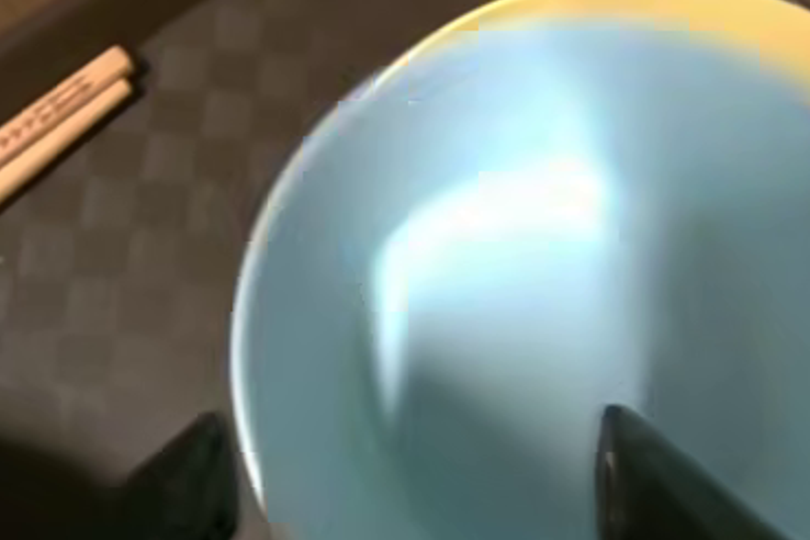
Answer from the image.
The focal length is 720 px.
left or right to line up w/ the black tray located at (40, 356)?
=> left
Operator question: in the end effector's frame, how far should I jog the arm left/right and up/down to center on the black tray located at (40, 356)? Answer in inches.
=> 3 to the left, then 1 down
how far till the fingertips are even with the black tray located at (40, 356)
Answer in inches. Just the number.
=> 2
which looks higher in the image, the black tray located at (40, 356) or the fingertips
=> the black tray located at (40, 356)
